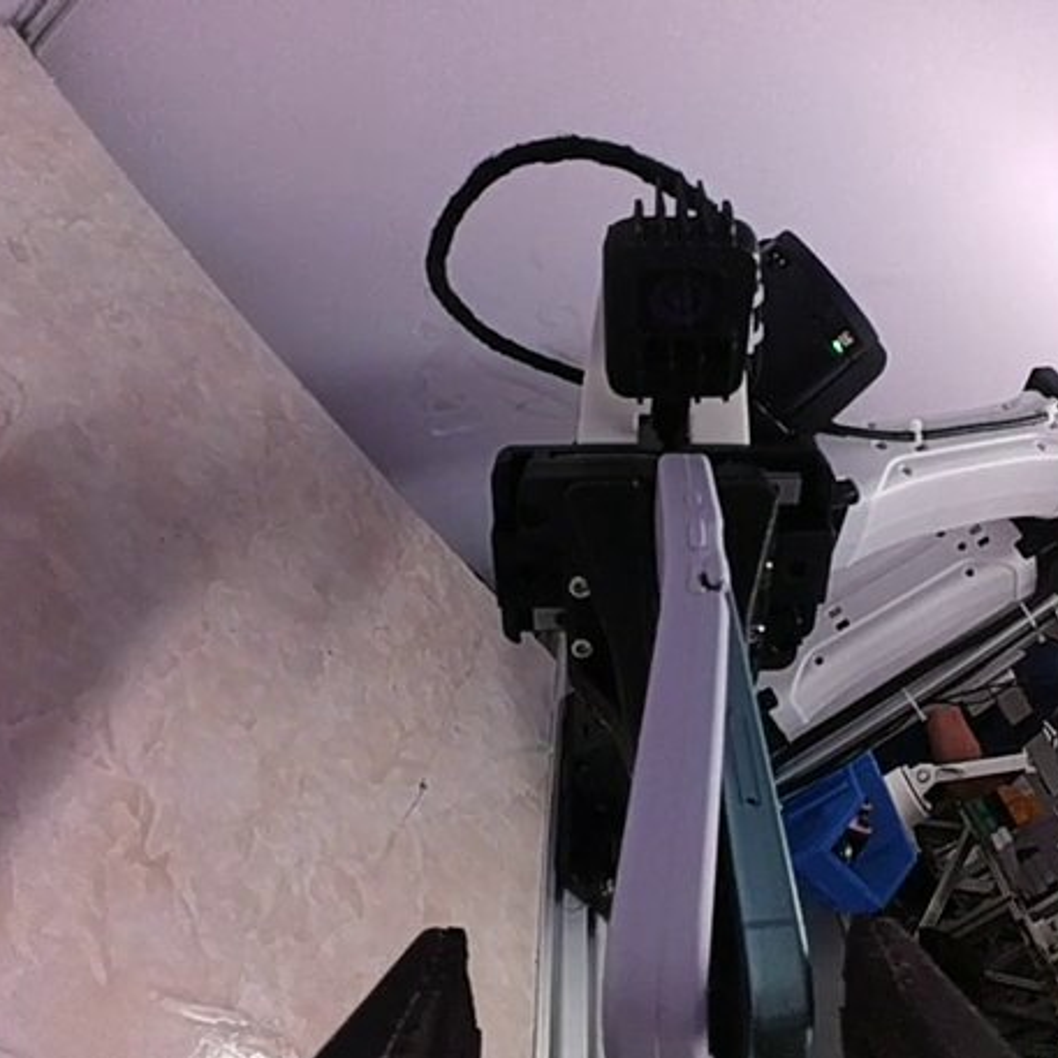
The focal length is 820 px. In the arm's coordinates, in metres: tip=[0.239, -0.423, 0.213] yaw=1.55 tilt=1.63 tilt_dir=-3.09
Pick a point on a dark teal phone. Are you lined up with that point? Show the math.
Dark teal phone: pixel (774, 929)
Going straight down, the gripper lands at: (659, 961)
Gap right in the image ~ 0.000 m
Gap up in the image ~ -0.005 m (as if seen from straight overhead; perspective puts the point's pixel above the landing spot)
Image right, in the arm's axes = (cos(yaw), sin(yaw)) = (cos(1.55), sin(1.55)) = (0.021, 1.000)
Image up, in the arm's axes = (-sin(yaw), cos(yaw)) = (-1.000, 0.021)
Move = gap right * image right + gap up * image up = 0.000 * (0.021, 1.000) + (-0.005) * (-1.000, 0.021) = (0.005, 0.000) m
Target = tip + move = (0.239, -0.423) + (0.005, 0.000) = (0.244, -0.423) m
Distance to move = sqrt(0.005**2 + 0.000**2) = 0.005 m
Lined up (within 0.02 m)? 0.005 < 0.02, so yes
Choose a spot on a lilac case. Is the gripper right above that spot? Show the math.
Lilac case: pixel (674, 790)
Going straight down, the gripper lands at: (659, 961)
Gap right in the image ~ -0.012 m
Gap up in the image ~ 0.014 m
Image right, in the arm's axes = (cos(yaw), sin(yaw)) = (cos(1.55), sin(1.55)) = (0.021, 1.000)
Image up, in the arm's axes = (-sin(yaw), cos(yaw)) = (-1.000, 0.021)
Move = gap right * image right + gap up * image up = -0.012 * (0.021, 1.000) + 0.014 * (-1.000, 0.021) = (-0.014, -0.012) m
Target = tip + move = (0.239, -0.423) + (-0.014, -0.012) = (0.225, -0.435) m
Distance to move = sqrt((-0.014)**2 + (-0.012)**2) = 0.018 m
Lined up (within 0.02 m)? 0.018 < 0.02, so yes
